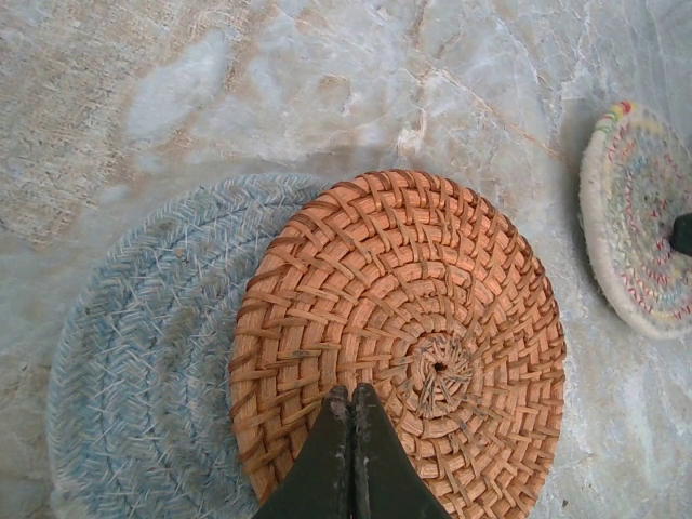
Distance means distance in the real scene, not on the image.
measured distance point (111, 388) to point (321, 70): 99 mm
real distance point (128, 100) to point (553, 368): 141 mm
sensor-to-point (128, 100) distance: 98 mm
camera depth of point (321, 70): 124 mm
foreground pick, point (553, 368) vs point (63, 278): Point (63, 278)
